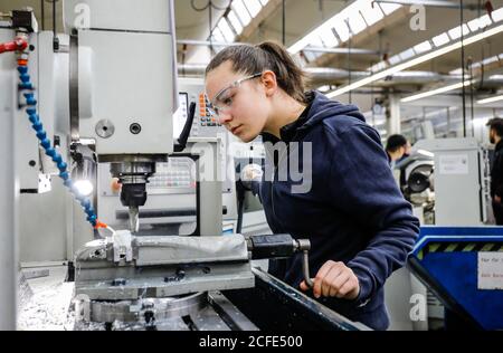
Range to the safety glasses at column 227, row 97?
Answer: 163.0 centimeters.
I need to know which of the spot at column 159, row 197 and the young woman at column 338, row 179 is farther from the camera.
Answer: The spot at column 159, row 197.
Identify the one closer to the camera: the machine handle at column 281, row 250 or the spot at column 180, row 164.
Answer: The machine handle at column 281, row 250.
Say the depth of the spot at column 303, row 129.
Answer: 160.6 centimeters.
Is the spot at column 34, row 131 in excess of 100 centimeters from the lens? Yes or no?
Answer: Yes.
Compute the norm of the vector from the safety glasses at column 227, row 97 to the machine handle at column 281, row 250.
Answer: 41.5 centimeters.
